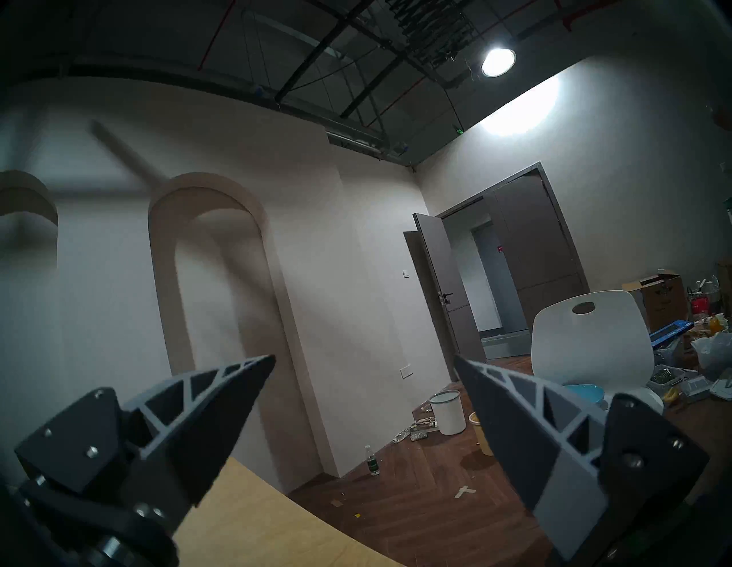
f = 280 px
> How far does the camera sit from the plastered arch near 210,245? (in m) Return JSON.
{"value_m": 1.8}
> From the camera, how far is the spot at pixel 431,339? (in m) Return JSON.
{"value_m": 3.1}
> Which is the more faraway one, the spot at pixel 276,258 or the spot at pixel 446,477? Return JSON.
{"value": "spot at pixel 276,258"}
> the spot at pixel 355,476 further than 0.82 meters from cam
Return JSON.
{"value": true}
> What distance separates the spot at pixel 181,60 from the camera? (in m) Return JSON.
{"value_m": 2.8}
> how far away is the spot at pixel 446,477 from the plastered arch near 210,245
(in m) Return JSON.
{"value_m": 2.0}
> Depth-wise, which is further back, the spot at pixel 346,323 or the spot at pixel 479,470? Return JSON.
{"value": "spot at pixel 346,323"}
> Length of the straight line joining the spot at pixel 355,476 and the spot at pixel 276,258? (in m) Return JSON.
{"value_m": 1.6}
